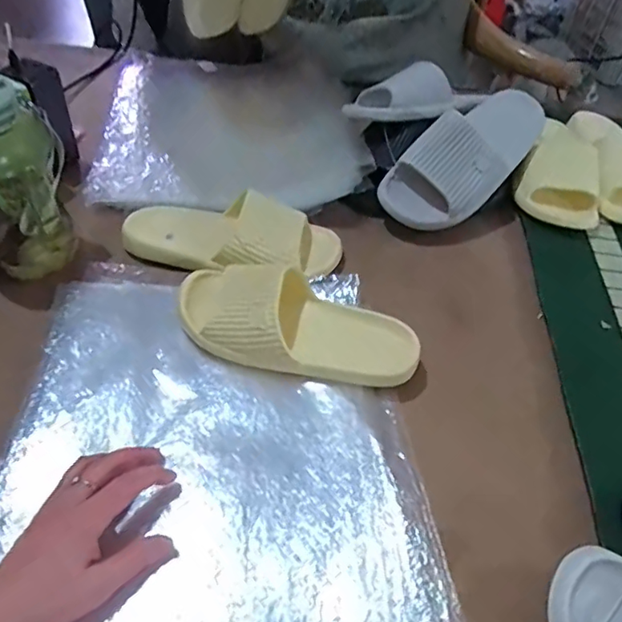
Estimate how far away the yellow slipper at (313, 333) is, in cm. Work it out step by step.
Opposite edges: (179, 300), (420, 345)
Actual size across the line of sight ≈ 24.0 cm
Size in pixels = √((420 - 179)² + (345 - 300)²) = 245 px
Focal length ≈ 560 px
Depth = focal length × actual size / size in pixels = 560 × 24.0 / 245 = 54.9 cm
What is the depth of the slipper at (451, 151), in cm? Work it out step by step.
Opposite edges: (398, 222), (527, 93)
Actual size across the line of sight ≈ 23.1 cm
Size in pixels = √((527 - 398)² + (222 - 93)²) = 182 px
Depth = focal length × actual size / size in pixels = 560 × 23.1 / 182 = 71.1 cm
